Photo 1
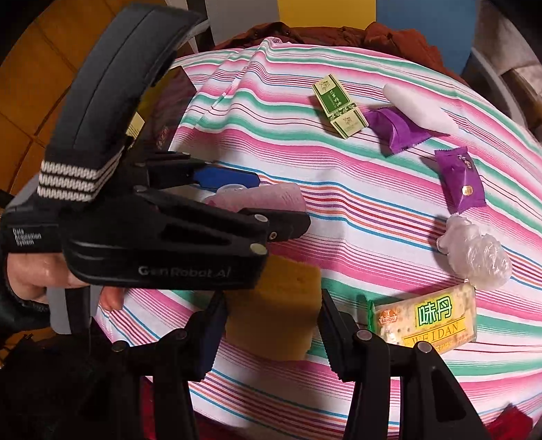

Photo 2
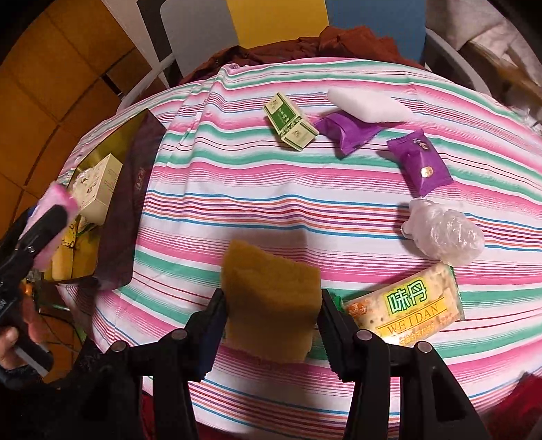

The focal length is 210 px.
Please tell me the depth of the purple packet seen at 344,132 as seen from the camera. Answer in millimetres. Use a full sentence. Measured from the camera, the purple packet seen at 344,132 is 185 mm away.
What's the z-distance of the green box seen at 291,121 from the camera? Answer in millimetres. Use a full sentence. The distance between the lens and the green box seen at 291,121 is 196 mm.
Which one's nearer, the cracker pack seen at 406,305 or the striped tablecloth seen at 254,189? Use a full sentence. Of the two, the cracker pack seen at 406,305 and the striped tablecloth seen at 254,189, the one nearest the camera is the cracker pack.
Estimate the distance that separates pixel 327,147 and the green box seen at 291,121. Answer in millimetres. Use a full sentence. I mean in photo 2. The distance of pixel 327,147 from the green box seen at 291,121 is about 49 mm.
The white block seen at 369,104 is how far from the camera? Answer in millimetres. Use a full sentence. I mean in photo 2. The range from the camera to the white block seen at 369,104 is 167 mm.
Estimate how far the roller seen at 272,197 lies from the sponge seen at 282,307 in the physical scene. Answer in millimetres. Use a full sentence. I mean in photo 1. The distance of the sponge seen at 282,307 from the roller seen at 272,197 is about 69 mm.
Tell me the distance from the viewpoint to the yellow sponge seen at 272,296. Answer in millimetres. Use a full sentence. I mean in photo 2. From the lens, the yellow sponge seen at 272,296 is about 97 mm away.
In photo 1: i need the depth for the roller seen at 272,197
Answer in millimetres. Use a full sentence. The distance between the lens and the roller seen at 272,197 is 136 mm.
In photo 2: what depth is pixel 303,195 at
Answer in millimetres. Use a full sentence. Measured from the camera, pixel 303,195 is 193 mm away.
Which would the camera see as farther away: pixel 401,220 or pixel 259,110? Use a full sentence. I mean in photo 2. Ranking pixel 401,220 and pixel 259,110 by depth, the farther comes out as pixel 259,110.
